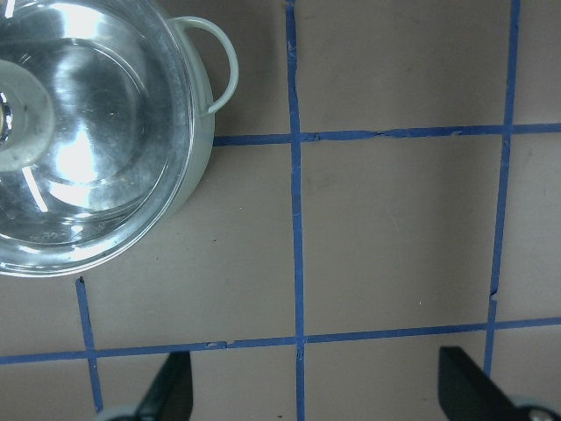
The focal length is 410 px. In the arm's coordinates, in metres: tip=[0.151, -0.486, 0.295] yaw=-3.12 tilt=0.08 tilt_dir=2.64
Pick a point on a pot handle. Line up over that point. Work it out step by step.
Pot handle: at (188, 22)
Spot straight below the gripper: (276, 223)
Gap right in the image: about -0.067 m
Gap up in the image: about 0.176 m
Image right, in the arm's axes = (cos(yaw), sin(yaw)) = (cos(-3.12), sin(-3.12)) = (-1.000, -0.022)
Image up, in the arm's axes = (-sin(yaw), cos(yaw)) = (0.022, -1.000)
Move = gap right * image right + gap up * image up = -0.067 * (-1.000, -0.022) + 0.176 * (0.022, -1.000) = (0.071, -0.175) m
New position = tip + move = (0.151, -0.486) + (0.071, -0.175) = (0.222, -0.661) m
Distance to move = sqrt(0.071^2 + (-0.175)^2) = 0.189 m
Lined up already (within 0.02 m)? 0.189 >= 0.02, so no
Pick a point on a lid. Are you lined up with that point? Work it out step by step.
Lid: at (96, 117)
Spot straight below the gripper: (276, 223)
Gap right in the image: about -0.165 m
Gap up in the image: about 0.114 m
Image right, in the arm's axes = (cos(yaw), sin(yaw)) = (cos(-3.12), sin(-3.12)) = (-1.000, -0.022)
Image up, in the arm's axes = (-sin(yaw), cos(yaw)) = (0.022, -1.000)
Move = gap right * image right + gap up * image up = -0.165 * (-1.000, -0.022) + 0.114 * (0.022, -1.000) = (0.168, -0.110) m
New position = tip + move = (0.151, -0.486) + (0.168, -0.110) = (0.319, -0.596) m
Distance to move = sqrt(0.168^2 + (-0.110)^2) = 0.201 m
Lined up (within 0.02 m)? 0.201 >= 0.02, so no
